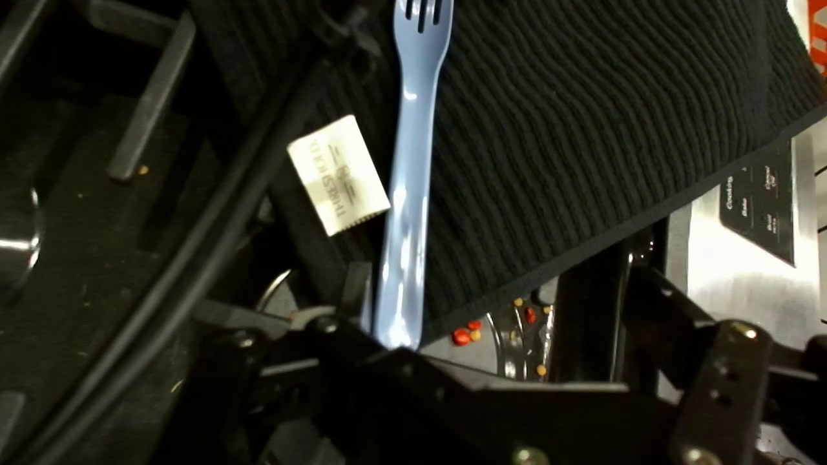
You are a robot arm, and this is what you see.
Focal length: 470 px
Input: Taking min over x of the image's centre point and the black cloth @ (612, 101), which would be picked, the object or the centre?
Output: The centre.
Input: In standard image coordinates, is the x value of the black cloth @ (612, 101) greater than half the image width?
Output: Yes.
